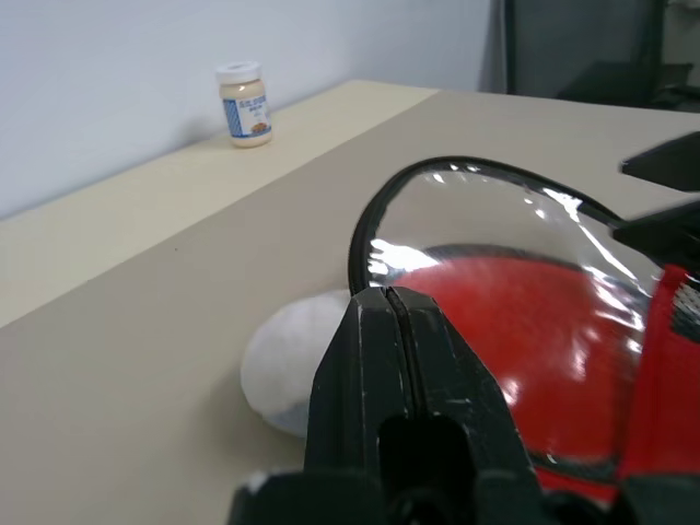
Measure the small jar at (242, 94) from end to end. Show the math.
Real size ~ 10.6 cm
Opposite edges: (236, 63), (253, 145)
Size in the image = sqrt((253 - 236)**2 + (145 - 63)**2) = 84 px
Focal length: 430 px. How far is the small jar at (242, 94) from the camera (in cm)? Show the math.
Distance from the camera = focal length * real size / size in the image = 430 * 10.6 / 84 = 54.3 cm
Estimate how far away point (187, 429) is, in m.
0.231
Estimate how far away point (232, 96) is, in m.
0.553
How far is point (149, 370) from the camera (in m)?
0.269
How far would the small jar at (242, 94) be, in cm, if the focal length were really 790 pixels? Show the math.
Distance from the camera = focal length * real size / size in the image = 790 * 10.6 / 84 = 99.7 cm
